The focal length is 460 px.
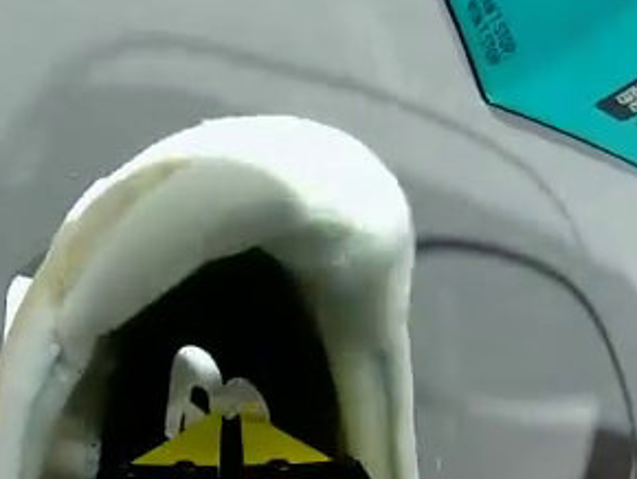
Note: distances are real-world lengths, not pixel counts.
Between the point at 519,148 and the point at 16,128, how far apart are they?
28.0 cm

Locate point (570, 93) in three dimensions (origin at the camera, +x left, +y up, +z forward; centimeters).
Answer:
(-16.9, 9.4, 26.5)

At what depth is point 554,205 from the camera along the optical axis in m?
0.286

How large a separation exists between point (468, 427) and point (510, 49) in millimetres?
213

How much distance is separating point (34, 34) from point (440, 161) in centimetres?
20.3

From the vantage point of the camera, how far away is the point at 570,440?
0.241 meters

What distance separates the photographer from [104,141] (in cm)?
15.6

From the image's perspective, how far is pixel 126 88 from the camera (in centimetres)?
16.6

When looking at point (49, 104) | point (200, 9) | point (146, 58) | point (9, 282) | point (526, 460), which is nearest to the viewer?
point (9, 282)

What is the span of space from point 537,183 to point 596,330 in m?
0.110

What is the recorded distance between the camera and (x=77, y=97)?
155 millimetres

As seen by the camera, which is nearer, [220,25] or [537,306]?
[220,25]

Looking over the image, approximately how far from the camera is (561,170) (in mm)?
304

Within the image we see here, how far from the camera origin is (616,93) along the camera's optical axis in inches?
10.34

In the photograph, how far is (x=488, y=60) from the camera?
0.268 m

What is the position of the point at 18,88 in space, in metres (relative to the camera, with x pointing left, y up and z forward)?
(0.112, 0.059, 0.144)

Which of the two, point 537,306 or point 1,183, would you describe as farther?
point 537,306
